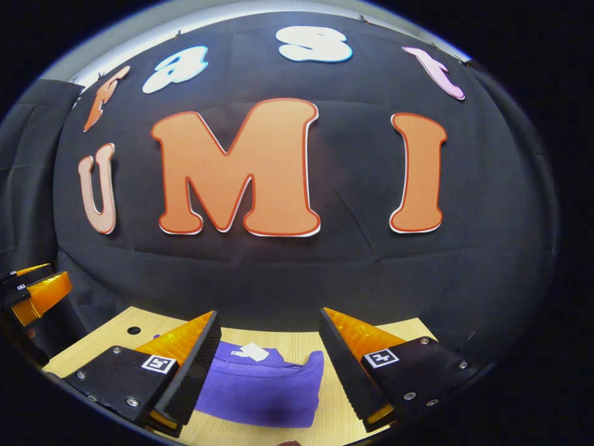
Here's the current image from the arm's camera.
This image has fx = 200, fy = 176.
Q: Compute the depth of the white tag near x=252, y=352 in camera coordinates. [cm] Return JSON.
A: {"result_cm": 41.3}
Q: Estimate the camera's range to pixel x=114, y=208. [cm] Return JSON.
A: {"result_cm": 37.0}
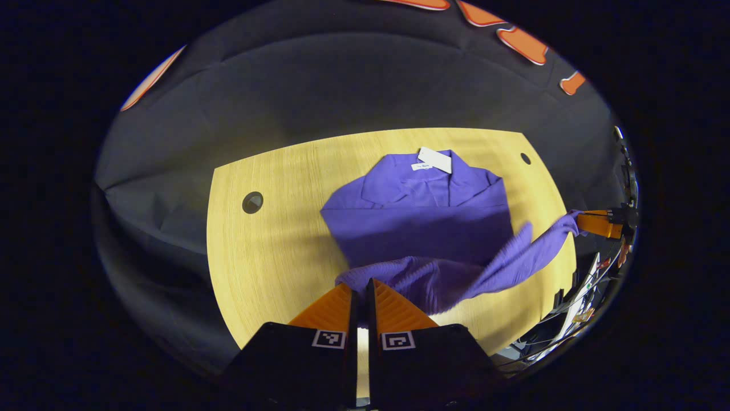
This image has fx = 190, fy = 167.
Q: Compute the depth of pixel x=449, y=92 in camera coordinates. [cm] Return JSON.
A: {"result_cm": 30.7}
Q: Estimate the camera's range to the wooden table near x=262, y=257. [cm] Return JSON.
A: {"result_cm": 34.3}
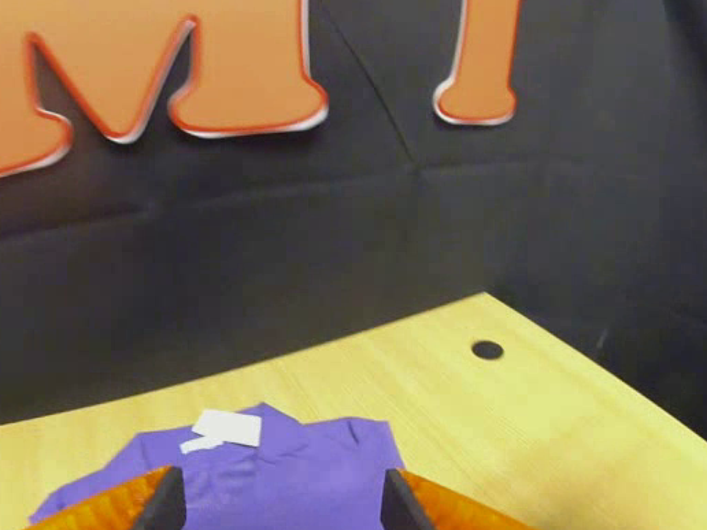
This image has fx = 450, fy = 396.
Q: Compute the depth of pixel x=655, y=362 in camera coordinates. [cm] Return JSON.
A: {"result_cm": 85.1}
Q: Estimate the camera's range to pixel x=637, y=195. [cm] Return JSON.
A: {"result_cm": 68.2}
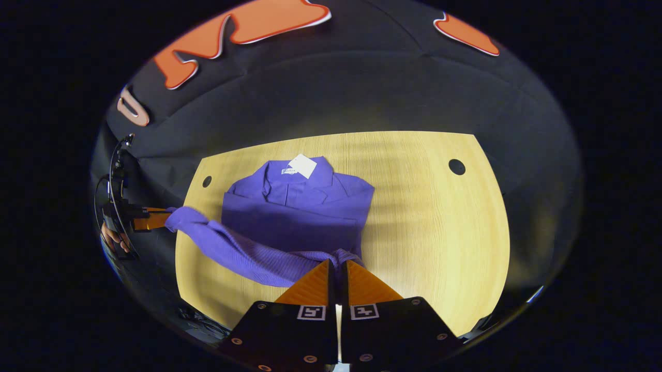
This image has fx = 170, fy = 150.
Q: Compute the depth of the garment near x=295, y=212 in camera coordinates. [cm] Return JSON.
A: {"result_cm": 37.1}
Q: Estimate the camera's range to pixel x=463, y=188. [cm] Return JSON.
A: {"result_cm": 32.9}
